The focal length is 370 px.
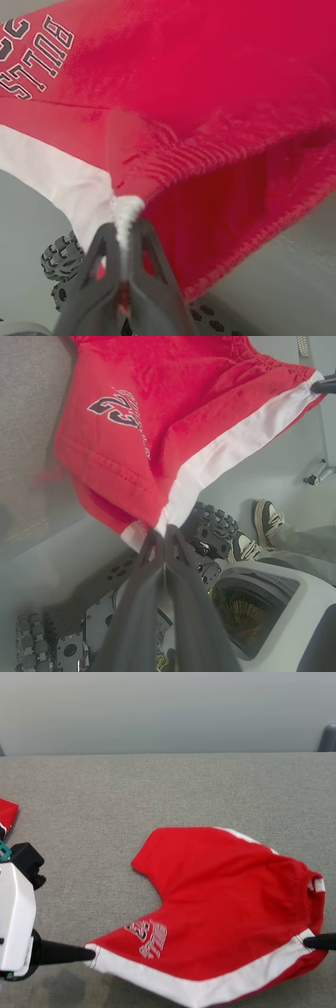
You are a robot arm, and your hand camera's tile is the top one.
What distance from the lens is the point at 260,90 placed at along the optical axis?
17.9 centimetres

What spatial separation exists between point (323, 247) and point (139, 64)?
0.143 meters

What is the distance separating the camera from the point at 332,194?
0.192 meters

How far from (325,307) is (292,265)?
0.026m

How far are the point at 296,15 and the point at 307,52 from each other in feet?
0.060

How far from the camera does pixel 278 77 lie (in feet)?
0.585

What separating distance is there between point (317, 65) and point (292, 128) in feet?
0.107

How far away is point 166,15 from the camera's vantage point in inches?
8.61

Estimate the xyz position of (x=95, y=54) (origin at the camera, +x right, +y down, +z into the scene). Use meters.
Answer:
(-0.048, -0.075, 0.238)

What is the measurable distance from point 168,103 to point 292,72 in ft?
0.204

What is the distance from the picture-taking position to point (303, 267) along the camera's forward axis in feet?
0.680

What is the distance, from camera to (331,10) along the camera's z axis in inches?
6.60

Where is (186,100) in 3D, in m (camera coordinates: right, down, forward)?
(0.009, -0.036, 0.197)

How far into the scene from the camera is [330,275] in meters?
0.198

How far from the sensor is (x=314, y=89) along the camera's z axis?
6.67 inches

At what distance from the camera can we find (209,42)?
7.98 inches

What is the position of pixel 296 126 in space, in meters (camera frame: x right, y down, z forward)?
(0.054, -0.018, 0.165)
